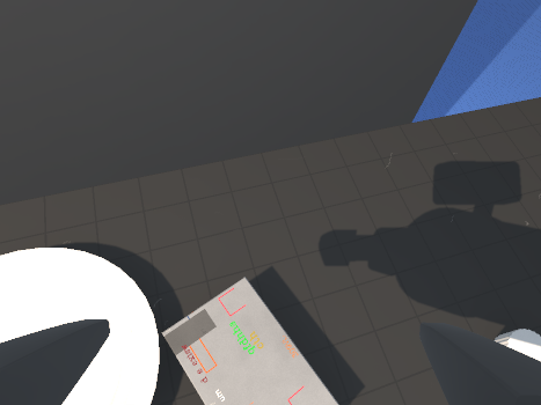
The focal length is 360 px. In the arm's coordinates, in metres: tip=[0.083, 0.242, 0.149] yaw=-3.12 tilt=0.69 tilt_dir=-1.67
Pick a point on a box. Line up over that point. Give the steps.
Box: pixel (245, 356)
Where the gripper would land, going straight down: (260, 369)
Offset right in the picture ~ -0.011 m
Offset up in the picture ~ 0.007 m
Picture right, in the arm's axes = (cos(yaw), sin(yaw)) = (cos(-3.12), sin(-3.12)) = (-1.000, -0.022)
Picture up, in the arm's axes = (-sin(yaw), cos(yaw)) = (0.022, -1.000)
Move = offset right * picture right + offset up * picture up = -0.011 * (-1.000, -0.022) + 0.007 * (0.022, -1.000) = (0.011, -0.007) m
New position = tip + move = (0.083, 0.242) + (0.011, -0.007) = (0.094, 0.235) m
Length of the move = sqrt(0.011**2 + (-0.007)**2) = 0.013 m
Lined up to begin with (within 0.02 m)? 0.013 < 0.02, so yes
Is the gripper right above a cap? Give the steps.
Cap: pixel (527, 344)
Where the gripper would land, going straight down: (260, 369)
Offset right in the picture ~ 0.203 m
Offset up in the picture ~ 0.022 m
Picture right, in the arm's axes = (cos(yaw), sin(yaw)) = (cos(-3.12), sin(-3.12)) = (-1.000, -0.022)
Picture up, in the arm's axes = (-sin(yaw), cos(yaw)) = (0.022, -1.000)
Move = offset right * picture right + offset up * picture up = 0.203 * (-1.000, -0.022) + 0.022 * (0.022, -1.000) = (-0.203, -0.026) m
New position = tip + move = (0.083, 0.242) + (-0.203, -0.026) = (-0.120, 0.216) m
Length of the move = sqrt((-0.203)**2 + (-0.026)**2) = 0.205 m
Lined up (within 0.02 m)? 0.205 >= 0.02, so no
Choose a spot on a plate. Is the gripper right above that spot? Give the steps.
Plate: pixel (80, 294)
Where the gripper would land, going straight down: (260, 369)
Offset right in the picture ~ -0.139 m
Offset up in the picture ~ 0.053 m
Picture right, in the arm's axes = (cos(yaw), sin(yaw)) = (cos(-3.12), sin(-3.12)) = (-1.000, -0.022)
Picture up, in the arm's axes = (-sin(yaw), cos(yaw)) = (0.022, -1.000)
Move = offset right * picture right + offset up * picture up = -0.139 * (-1.000, -0.022) + 0.053 * (0.022, -1.000) = (0.140, -0.050) m
New position = tip + move = (0.083, 0.242) + (0.140, -0.050) = (0.223, 0.192) m
Length of the move = sqrt(0.140**2 + (-0.050)**2) = 0.149 m
Lined up (within 0.02 m)? 0.149 >= 0.02, so no
